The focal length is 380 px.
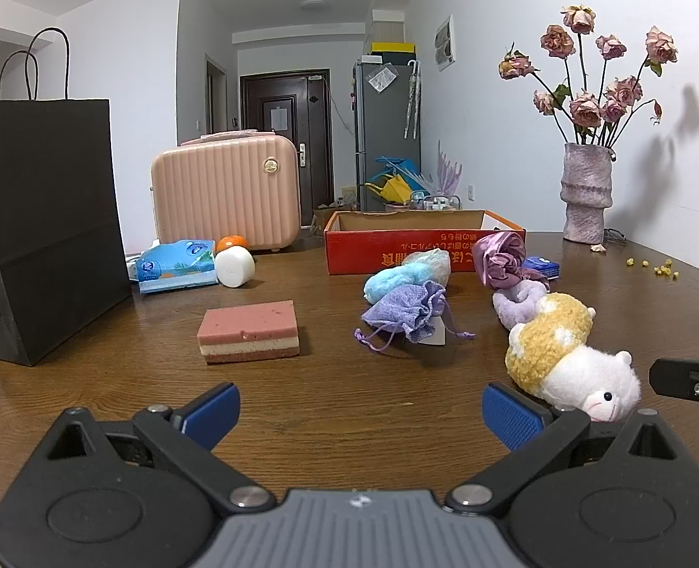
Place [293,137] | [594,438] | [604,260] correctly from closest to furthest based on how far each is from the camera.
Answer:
[594,438] → [604,260] → [293,137]

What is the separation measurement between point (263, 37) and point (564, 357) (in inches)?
197.43

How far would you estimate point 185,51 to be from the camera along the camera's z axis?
2529 millimetres

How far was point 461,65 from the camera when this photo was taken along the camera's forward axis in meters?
1.989

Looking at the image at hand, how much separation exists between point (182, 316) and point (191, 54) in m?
3.211

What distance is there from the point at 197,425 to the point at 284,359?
261 millimetres

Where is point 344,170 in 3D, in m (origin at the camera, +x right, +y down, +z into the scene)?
(-0.077, -1.499, 4.912)

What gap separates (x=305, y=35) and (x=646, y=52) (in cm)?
444.3

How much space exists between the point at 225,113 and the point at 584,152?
414.5 cm

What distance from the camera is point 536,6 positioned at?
1071 mm

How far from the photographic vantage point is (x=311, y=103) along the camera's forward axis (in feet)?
15.015

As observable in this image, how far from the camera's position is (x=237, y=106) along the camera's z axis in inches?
173.59

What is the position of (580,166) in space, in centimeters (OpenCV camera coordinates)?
(52.9, -27.5, 73.3)

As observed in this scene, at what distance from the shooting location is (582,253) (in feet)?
2.314

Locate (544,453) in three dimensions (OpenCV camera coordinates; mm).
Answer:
(43, 37, 70)

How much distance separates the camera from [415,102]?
3.030 meters

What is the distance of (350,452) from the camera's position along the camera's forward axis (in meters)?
0.239

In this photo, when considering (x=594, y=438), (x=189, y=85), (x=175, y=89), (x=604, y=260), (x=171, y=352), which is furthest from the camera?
(x=189, y=85)

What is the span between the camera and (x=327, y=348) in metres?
0.382

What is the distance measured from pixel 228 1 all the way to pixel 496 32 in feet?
9.746

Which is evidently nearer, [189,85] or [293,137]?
[189,85]

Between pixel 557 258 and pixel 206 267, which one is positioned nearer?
pixel 206 267

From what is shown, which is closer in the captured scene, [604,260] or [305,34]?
[604,260]
